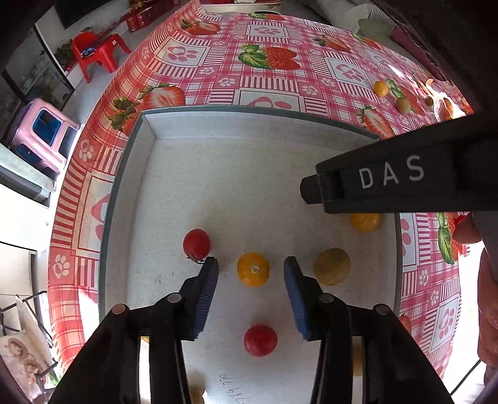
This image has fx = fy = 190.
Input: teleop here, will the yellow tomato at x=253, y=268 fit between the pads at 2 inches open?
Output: Yes.
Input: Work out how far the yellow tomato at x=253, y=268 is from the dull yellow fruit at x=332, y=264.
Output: Approx. 5 centimetres.
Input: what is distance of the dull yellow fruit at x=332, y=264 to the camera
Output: Approx. 11 centimetres.
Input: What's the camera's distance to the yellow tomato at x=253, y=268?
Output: Approx. 11 centimetres.
